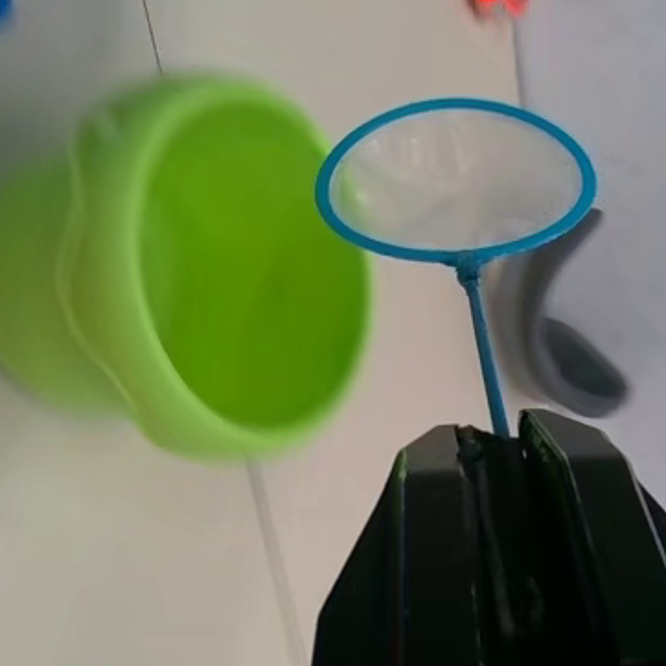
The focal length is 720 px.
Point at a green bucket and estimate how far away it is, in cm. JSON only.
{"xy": [236, 278], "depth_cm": 26.3}
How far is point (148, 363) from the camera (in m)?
0.177
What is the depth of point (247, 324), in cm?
26.3
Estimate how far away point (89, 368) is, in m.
0.211
